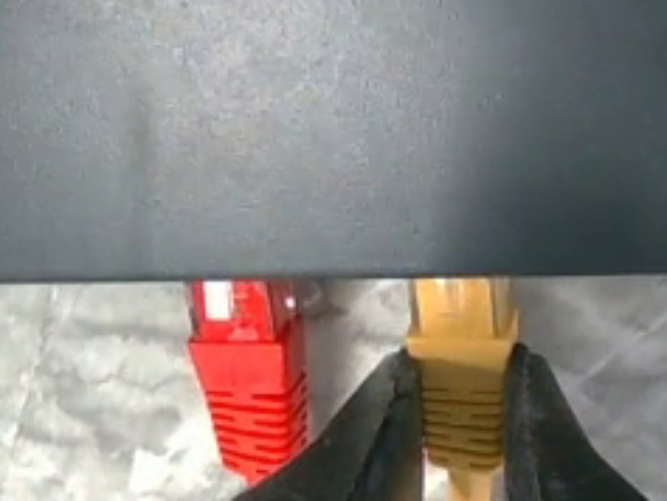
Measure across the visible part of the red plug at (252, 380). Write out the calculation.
Physical size ≈ 1.4 cm
Opposite edges: (198, 384), (304, 377)
Size in pixels = √((304 − 198)² + (384 − 377)²) = 106 px
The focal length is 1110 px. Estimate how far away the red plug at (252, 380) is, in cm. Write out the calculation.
Depth = focal length × physical size ÷ size in pixels = 1110 × 1.4 ÷ 106 = 14.7 cm
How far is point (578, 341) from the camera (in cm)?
15.3
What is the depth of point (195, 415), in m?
0.168
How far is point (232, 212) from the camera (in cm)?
12.5
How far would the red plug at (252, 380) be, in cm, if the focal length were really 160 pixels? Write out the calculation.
Depth = focal length × physical size ÷ size in pixels = 160 × 1.4 ÷ 106 = 2.1 cm
